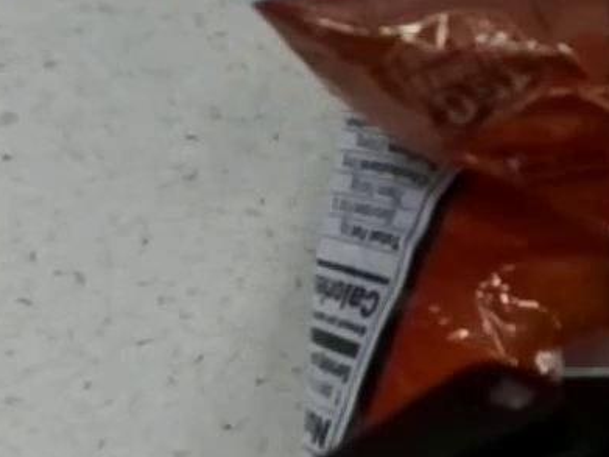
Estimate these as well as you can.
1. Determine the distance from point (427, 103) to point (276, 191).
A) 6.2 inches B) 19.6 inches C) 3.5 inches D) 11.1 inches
C)
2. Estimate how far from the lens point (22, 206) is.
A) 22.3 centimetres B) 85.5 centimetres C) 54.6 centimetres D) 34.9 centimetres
A)
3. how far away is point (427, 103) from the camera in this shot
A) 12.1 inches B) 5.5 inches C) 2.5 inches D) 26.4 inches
B)
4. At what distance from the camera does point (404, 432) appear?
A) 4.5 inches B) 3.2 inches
A)
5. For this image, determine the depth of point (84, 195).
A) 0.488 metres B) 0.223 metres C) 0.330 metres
B)
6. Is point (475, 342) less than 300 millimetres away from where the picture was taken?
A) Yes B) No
A)
